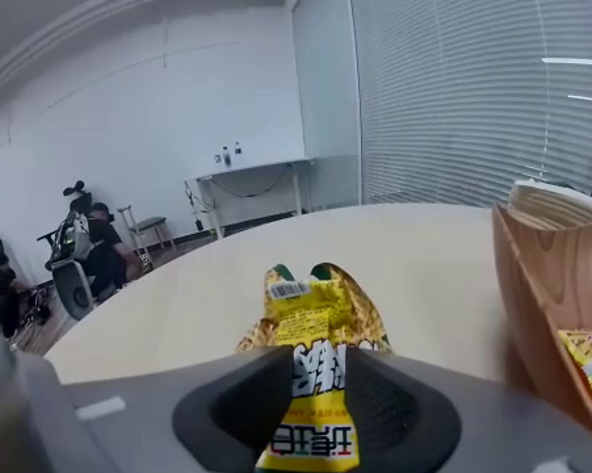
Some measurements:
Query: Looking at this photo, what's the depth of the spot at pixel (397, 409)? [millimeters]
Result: 53 mm
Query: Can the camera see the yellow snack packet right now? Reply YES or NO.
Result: YES
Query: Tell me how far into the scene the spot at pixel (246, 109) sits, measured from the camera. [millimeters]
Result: 1833 mm
